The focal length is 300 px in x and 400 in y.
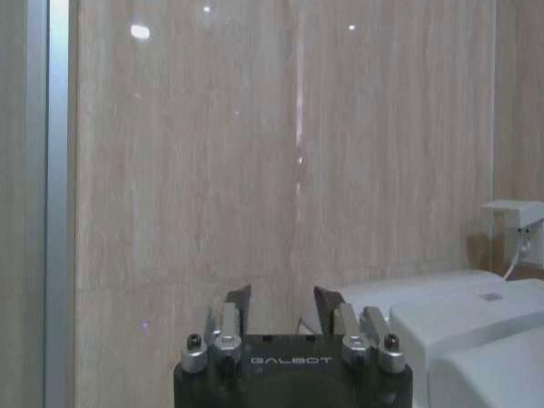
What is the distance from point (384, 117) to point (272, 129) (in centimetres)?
29.7

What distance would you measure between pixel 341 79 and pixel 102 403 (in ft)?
2.050

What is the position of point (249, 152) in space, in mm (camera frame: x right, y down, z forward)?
(-42, -72, 551)

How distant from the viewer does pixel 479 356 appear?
327 millimetres

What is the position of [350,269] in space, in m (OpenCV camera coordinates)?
(0.173, 0.109, 0.648)

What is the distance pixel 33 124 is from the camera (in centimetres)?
38.7

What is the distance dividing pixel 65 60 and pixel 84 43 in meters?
0.056

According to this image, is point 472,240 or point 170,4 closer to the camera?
point 170,4

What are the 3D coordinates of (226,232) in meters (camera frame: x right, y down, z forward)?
(-0.081, 0.038, 0.529)

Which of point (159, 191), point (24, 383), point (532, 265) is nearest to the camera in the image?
point (24, 383)

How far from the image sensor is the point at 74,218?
0.429 m

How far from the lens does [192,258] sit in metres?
0.502

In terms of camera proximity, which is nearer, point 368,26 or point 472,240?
point 368,26

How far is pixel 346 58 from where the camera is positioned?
652 mm

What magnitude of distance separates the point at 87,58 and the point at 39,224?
7.92 inches

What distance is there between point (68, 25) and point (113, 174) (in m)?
0.165

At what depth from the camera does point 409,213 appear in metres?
0.731

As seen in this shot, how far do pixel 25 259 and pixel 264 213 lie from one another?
356mm

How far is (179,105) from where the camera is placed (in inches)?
19.80

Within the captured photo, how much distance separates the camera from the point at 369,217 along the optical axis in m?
0.674

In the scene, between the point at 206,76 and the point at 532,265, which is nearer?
the point at 206,76

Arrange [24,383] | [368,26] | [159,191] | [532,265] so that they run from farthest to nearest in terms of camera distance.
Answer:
1. [532,265]
2. [368,26]
3. [159,191]
4. [24,383]

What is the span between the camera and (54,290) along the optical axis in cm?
39.4
